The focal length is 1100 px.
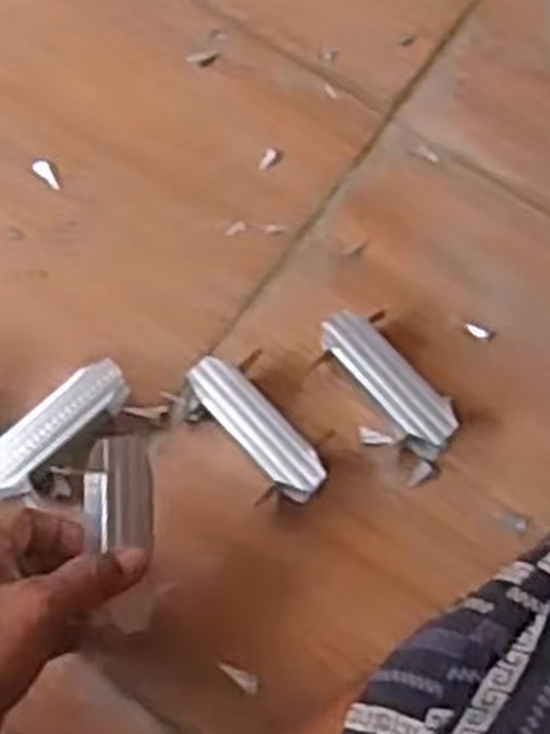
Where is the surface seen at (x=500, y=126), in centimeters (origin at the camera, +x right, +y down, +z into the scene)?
(15.6, -16.7, 76.3)

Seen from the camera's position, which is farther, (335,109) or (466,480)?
(335,109)

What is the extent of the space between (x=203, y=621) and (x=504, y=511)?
0.186 m

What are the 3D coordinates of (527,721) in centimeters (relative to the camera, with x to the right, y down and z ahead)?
(11.0, 15.3, 50.8)

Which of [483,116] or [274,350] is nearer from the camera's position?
[274,350]

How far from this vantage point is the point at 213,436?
0.686m

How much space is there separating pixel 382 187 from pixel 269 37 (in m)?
0.141

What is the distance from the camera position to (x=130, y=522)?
590 mm

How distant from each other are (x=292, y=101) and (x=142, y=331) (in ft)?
0.642

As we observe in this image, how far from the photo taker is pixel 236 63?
764 mm

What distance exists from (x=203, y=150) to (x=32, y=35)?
0.155 m

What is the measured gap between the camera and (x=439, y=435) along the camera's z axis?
2.161ft

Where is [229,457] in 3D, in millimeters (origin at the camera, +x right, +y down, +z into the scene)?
(-28, 55, 682)

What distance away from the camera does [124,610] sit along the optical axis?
1.941 ft

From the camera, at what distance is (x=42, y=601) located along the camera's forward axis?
1.735ft

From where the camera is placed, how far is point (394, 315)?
0.709m

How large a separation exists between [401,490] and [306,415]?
72mm

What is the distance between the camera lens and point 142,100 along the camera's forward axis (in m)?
0.754

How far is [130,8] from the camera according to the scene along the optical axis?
77.1cm

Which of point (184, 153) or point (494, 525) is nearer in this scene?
point (494, 525)

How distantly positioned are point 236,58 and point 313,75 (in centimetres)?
5.6
